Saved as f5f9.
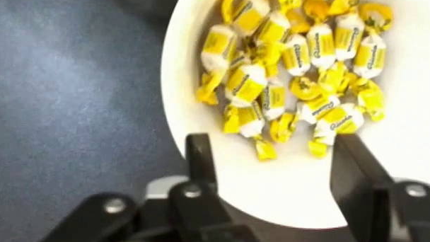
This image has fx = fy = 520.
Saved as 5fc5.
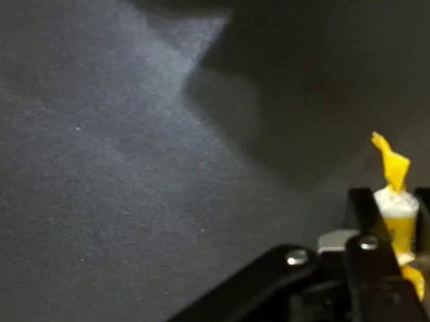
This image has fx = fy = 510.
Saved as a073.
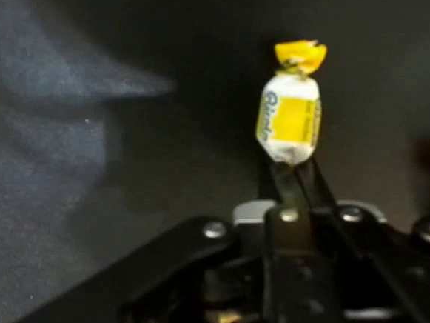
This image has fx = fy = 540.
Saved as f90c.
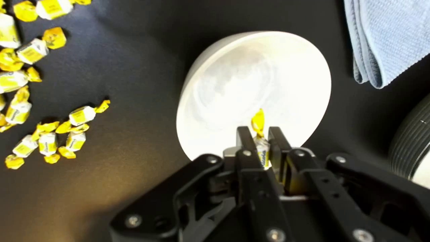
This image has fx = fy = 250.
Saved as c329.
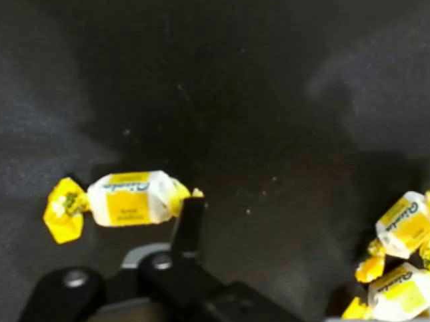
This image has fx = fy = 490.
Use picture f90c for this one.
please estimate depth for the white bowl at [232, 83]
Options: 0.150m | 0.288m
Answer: 0.288m
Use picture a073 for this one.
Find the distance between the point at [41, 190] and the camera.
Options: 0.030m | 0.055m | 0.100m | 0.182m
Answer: 0.182m
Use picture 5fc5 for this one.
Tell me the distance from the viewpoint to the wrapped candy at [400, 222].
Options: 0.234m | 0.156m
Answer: 0.156m
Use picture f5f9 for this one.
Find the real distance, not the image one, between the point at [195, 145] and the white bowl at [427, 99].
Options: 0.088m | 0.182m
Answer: 0.182m
